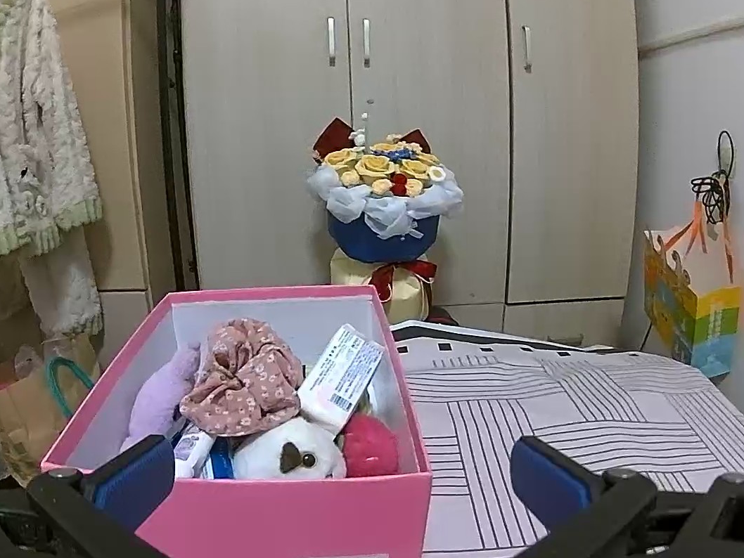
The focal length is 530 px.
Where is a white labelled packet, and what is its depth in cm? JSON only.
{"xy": [342, 372], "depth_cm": 39.0}
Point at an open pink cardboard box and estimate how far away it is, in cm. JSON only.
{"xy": [261, 518], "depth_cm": 24.4}
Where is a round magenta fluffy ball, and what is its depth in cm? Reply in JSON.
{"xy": [373, 443], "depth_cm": 35.9}
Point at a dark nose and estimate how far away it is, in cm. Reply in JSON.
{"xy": [288, 453], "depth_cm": 32.1}
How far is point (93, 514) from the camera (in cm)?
7.8
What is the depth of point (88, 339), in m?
1.224
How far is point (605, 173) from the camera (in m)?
1.099
